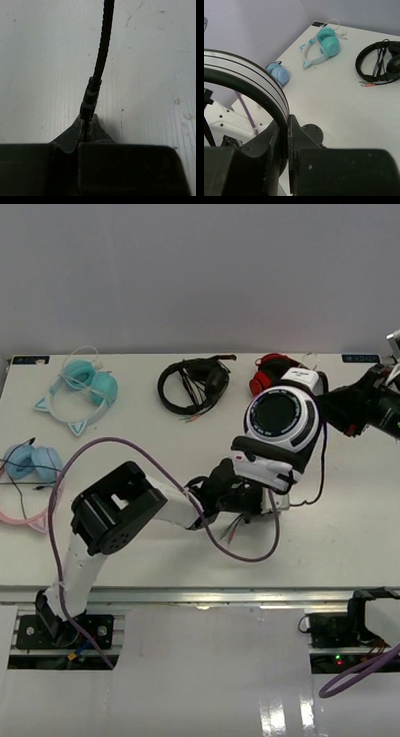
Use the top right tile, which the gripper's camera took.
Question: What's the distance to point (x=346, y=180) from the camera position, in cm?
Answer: 3.1 centimetres

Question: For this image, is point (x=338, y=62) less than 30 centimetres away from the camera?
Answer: no

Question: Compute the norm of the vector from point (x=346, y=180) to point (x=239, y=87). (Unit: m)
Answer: 0.075 metres

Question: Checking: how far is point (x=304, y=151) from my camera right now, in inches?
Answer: 1.4 inches

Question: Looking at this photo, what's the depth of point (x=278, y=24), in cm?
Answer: 90.3 centimetres

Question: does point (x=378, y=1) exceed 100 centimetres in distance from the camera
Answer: no

